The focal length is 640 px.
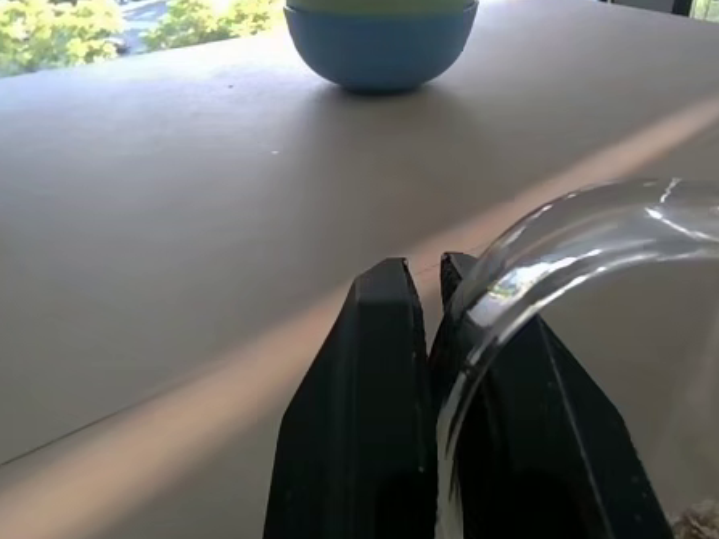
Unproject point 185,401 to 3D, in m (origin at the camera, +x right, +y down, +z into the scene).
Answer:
(-0.044, 0.034, 0.164)

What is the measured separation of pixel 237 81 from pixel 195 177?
154 millimetres

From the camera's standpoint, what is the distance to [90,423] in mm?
159

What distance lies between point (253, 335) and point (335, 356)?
0.12 metres

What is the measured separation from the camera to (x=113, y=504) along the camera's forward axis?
0.14m

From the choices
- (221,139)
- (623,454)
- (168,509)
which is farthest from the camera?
(221,139)

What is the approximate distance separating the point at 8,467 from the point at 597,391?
136 millimetres

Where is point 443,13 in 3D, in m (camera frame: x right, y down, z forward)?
(0.049, -0.149, 0.358)

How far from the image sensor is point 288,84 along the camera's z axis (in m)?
0.41

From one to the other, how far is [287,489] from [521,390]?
0.085 ft

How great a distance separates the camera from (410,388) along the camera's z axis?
6.6 centimetres

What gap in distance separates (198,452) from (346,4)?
0.911 feet

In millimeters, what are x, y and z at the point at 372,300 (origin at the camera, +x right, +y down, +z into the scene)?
(2, 4, 76)

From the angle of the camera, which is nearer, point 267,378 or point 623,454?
point 623,454

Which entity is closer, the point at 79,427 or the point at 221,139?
the point at 79,427

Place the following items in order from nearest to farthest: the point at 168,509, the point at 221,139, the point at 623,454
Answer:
the point at 623,454 < the point at 168,509 < the point at 221,139

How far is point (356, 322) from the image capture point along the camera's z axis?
0.07 meters

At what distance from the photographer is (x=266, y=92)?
39.2 centimetres

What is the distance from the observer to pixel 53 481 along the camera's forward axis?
0.14m

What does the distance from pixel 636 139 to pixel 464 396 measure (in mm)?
311

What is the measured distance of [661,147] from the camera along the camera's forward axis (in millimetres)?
328

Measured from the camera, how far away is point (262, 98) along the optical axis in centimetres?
38.2
